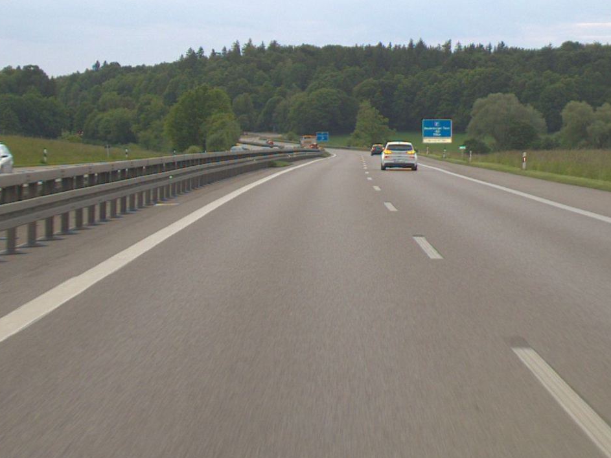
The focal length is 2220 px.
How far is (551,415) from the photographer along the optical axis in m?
12.2

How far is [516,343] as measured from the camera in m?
16.4

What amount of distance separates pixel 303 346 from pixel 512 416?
4.07 metres

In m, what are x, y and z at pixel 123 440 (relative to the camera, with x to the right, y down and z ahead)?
(-0.90, 1.04, 11.06)

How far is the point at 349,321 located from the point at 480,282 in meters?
5.23

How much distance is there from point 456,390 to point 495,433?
6.05 feet

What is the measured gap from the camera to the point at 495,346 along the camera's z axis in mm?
16171

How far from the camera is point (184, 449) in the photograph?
10.8m

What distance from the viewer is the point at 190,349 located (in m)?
15.9

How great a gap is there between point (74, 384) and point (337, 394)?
1663mm

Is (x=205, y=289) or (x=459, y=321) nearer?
(x=459, y=321)

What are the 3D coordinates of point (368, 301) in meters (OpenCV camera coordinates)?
(0.59, 0.67, 20.60)

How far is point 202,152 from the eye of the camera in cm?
6247

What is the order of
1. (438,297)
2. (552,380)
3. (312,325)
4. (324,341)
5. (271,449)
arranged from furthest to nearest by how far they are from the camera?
1. (438,297)
2. (312,325)
3. (324,341)
4. (552,380)
5. (271,449)

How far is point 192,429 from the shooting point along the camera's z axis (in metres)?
11.5

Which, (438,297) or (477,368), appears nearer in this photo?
(477,368)

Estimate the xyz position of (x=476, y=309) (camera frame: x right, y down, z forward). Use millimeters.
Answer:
(1509, 713, 19604)

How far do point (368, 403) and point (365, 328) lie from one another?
476 cm

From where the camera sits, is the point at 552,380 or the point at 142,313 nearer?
the point at 552,380

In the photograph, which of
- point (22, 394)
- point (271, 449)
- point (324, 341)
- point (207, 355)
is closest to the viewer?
point (271, 449)

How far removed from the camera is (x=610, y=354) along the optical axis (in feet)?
51.2

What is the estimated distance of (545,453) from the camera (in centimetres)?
1074

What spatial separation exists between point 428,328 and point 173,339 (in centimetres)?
219
